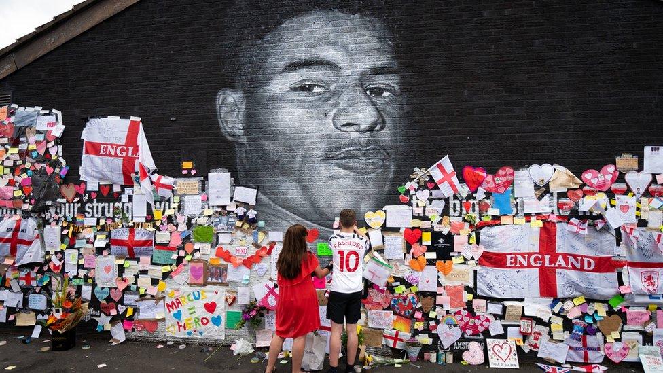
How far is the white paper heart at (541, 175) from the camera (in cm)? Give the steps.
Endpoints: (528, 171), (554, 171)
Physical span ≈ 33.1 cm
Span in pixels = 554 - 528 = 26 px
Focal length ≈ 400 px
Depth = focal length × physical span / span in pixels = 400 × 33.1 / 26 = 509.2 cm
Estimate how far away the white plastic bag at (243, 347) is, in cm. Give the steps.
Endpoints: (230, 349), (253, 349)
Physical span ≈ 31.0 cm
Span in pixels = 253 - 230 = 23 px
Depth = focal length × physical span / span in pixels = 400 × 31.0 / 23 = 539.1 cm
